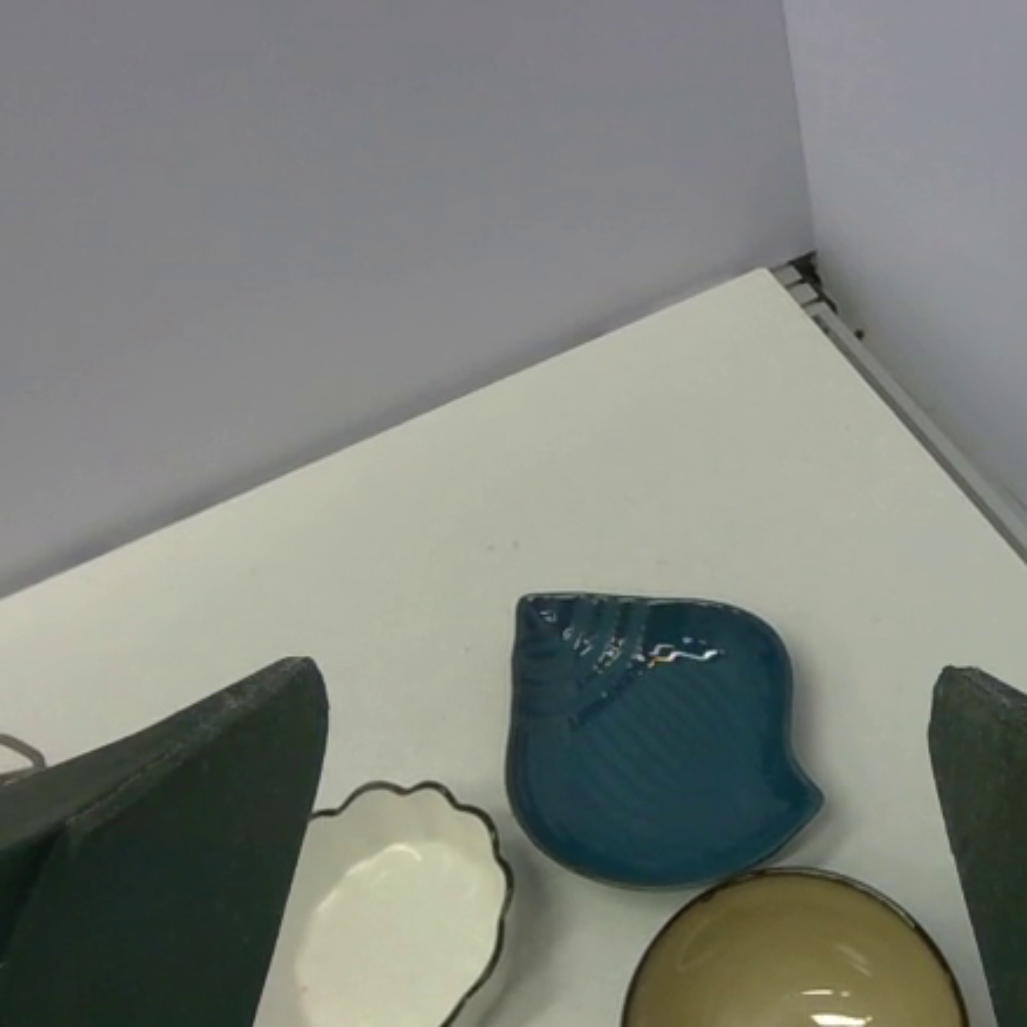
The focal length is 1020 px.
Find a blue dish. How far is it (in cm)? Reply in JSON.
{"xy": [662, 796], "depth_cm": 50.7}
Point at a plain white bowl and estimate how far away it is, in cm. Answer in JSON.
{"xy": [392, 927], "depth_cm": 50.5}
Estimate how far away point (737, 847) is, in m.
0.470
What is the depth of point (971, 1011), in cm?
42.2
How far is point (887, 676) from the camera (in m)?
0.535
